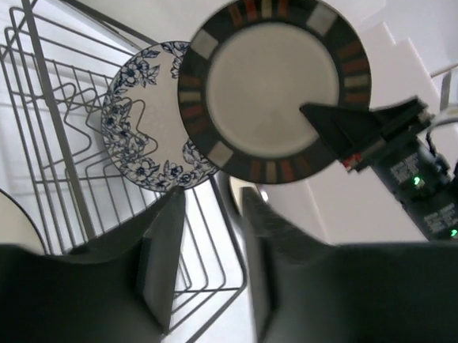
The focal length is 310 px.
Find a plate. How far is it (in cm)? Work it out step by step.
Position in the image: (277, 50)
Edge pixels: (219, 167), (325, 3)
Span in the image = √((325 - 219)² + (167 - 3)²) = 195 px
Physical span ≈ 22.2 cm
Depth = focal length · physical span / span in the image = 310 · 22.2 / 195 = 35.3 cm
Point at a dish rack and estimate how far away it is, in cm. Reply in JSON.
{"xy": [60, 62], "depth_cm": 45.8}
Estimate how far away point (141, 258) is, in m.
0.07
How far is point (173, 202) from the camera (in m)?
0.12
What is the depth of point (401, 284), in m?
0.03
